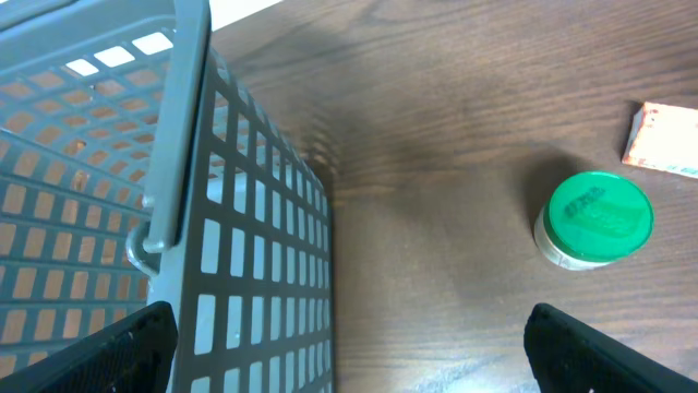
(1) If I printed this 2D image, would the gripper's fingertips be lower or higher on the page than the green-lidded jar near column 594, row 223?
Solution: lower
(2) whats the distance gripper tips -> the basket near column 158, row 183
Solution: roughly 9 cm
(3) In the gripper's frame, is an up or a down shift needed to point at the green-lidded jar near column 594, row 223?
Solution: down
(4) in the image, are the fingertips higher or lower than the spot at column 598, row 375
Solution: higher
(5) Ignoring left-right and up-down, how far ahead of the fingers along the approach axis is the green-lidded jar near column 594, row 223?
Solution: roughly 15 cm
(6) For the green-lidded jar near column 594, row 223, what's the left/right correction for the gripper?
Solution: right: 17 cm
